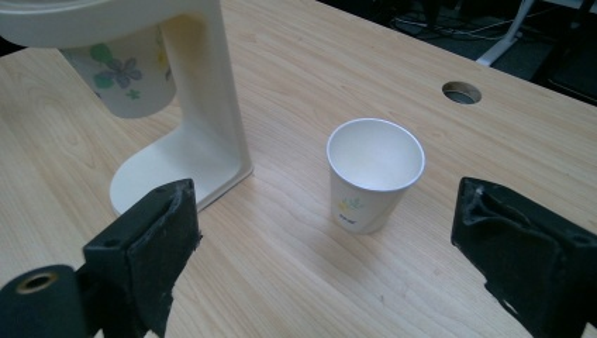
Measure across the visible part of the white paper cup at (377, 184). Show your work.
Physical size ≈ 8.8 cm
Opposite edges: (373, 119), (381, 226)
Apparent size = sqrt((381 - 373)^2 + (226 - 119)^2) = 107 px
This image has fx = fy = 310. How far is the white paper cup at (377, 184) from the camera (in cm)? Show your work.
Depth = focal length * physical size / apparent size = 310 * 8.8 / 107 = 25.5 cm
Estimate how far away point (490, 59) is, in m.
1.565
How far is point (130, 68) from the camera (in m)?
0.191
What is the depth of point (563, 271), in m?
0.060
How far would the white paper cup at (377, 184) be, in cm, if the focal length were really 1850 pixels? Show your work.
Depth = focal length * physical size / apparent size = 1850 * 8.8 / 107 = 152.1 cm
